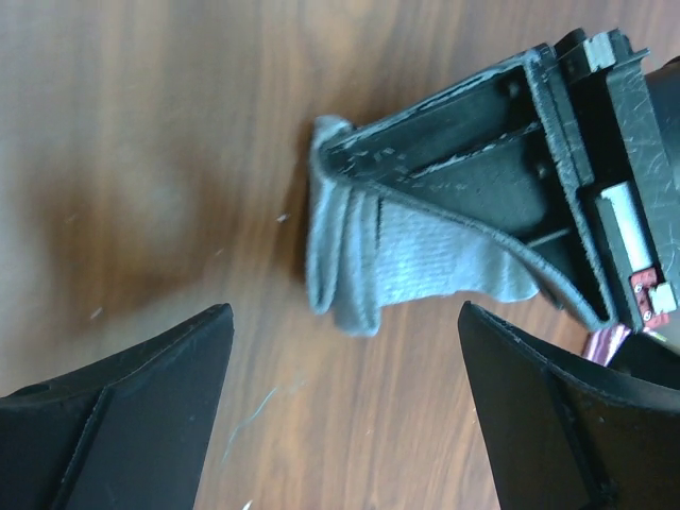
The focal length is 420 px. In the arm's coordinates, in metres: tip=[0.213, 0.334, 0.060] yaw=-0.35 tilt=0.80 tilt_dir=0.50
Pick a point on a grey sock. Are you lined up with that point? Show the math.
Grey sock: at (378, 254)
Going straight down, the gripper lands at: (284, 274)
Error right in the image: about 0.048 m
Error up in the image: about 0.004 m
Image right, in the arm's axes = (cos(yaw), sin(yaw)) = (cos(-0.35), sin(-0.35)) = (0.939, -0.343)
Image up, in the arm's axes = (-sin(yaw), cos(yaw)) = (0.343, 0.939)
Move = error right * image right + error up * image up = 0.048 * (0.939, -0.343) + 0.004 * (0.343, 0.939) = (0.046, -0.013) m
New position = tip + move = (0.213, 0.334) + (0.046, -0.013) = (0.259, 0.321) m
Length of the move = sqrt(0.046^2 + (-0.013)^2) = 0.048 m
Lined up (within 0.02 m)? 0.048 >= 0.02, so no
